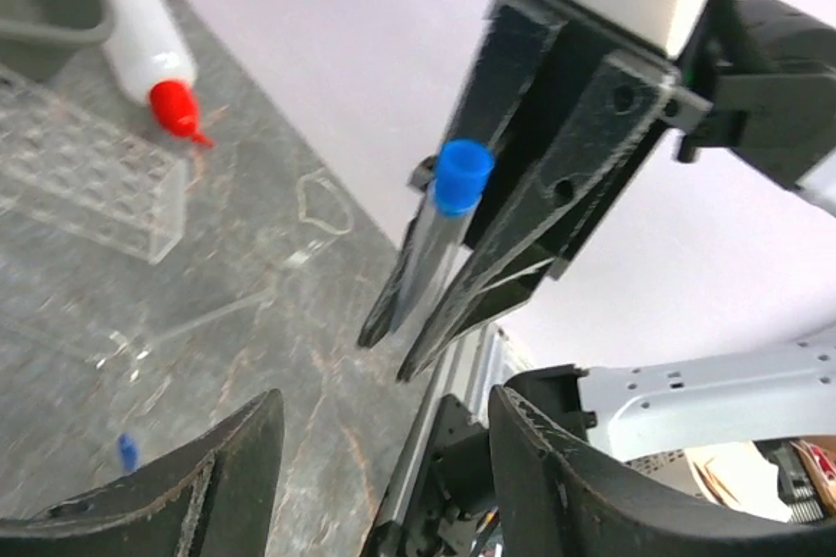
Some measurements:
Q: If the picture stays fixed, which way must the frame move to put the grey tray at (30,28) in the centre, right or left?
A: Left.
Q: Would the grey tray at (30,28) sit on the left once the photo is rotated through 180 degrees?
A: No.
